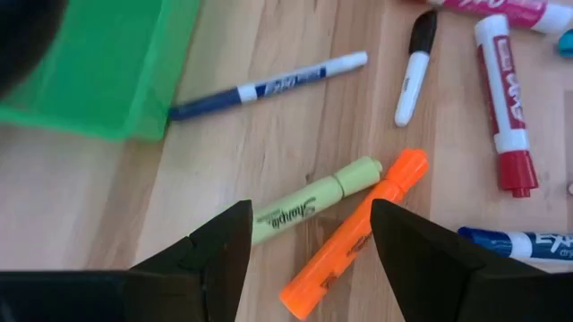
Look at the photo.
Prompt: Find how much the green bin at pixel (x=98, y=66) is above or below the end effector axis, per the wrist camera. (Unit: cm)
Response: 5.1 centimeters up relative to the gripper axis.

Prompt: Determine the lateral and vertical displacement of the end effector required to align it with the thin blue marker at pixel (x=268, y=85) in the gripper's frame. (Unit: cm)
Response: Move 2.4 centimeters to the left and 3.9 centimeters up.

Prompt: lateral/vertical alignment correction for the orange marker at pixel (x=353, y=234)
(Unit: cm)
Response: 2.6 centimeters to the right and 3.8 centimeters down to line up with the orange marker at pixel (x=353, y=234).

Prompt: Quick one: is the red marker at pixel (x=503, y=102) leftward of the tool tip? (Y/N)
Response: N.

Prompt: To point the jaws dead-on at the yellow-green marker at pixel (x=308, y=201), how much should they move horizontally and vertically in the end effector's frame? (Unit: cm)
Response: The in-plane displacement from the gripper axis to the yellow-green marker at pixel (x=308, y=201) amounts to 0.1 centimeters to the right and 2.2 centimeters down.

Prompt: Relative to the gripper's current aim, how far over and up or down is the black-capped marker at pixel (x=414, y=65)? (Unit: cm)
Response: Shift it 7.3 centimeters to the right and 5.1 centimeters up.

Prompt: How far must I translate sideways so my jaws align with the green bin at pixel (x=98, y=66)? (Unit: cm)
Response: Roughly 14.1 centimeters to the left.

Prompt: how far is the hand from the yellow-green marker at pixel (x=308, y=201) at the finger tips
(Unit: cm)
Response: Close to 5.7 centimeters.

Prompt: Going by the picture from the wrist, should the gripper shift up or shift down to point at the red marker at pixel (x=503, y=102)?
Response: The answer is up.

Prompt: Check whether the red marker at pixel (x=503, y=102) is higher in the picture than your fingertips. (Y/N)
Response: Y.

